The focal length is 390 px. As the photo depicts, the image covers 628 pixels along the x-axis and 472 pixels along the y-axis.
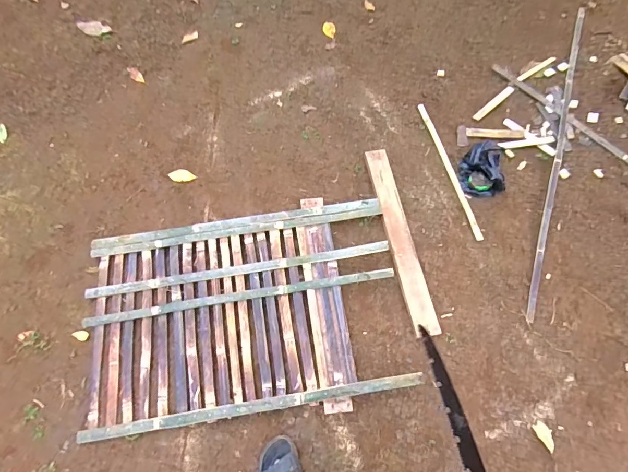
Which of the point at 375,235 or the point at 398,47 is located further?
the point at 398,47

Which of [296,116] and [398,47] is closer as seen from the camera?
[296,116]

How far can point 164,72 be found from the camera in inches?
68.33

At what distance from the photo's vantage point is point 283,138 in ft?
5.329

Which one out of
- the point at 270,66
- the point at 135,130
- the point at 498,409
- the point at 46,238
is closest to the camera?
the point at 498,409

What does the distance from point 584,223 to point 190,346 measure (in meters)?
1.509

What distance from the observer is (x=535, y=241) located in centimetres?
144.0

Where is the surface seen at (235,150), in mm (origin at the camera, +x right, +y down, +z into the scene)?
(-323, -353, 1590)

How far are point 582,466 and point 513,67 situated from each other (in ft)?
5.378

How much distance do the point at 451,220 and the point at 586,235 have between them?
1.658 feet

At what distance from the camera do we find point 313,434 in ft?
3.841

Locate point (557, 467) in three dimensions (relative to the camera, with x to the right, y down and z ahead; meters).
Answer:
(0.727, 0.688, 1.151)

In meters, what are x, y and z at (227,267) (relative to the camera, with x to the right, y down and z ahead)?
(-0.302, 0.109, 1.351)

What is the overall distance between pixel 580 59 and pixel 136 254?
2090 millimetres

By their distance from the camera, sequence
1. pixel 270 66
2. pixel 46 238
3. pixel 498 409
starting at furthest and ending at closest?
pixel 270 66 → pixel 46 238 → pixel 498 409

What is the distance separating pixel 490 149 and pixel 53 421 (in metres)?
1.778

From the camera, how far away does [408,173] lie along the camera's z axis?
155.7 centimetres

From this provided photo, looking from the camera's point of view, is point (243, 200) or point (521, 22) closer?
point (243, 200)

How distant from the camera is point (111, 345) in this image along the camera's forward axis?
1246 mm

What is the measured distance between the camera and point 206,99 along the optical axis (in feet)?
5.516

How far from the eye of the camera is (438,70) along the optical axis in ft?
5.940

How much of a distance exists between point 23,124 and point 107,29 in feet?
1.938

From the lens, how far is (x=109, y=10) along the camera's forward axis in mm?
1858
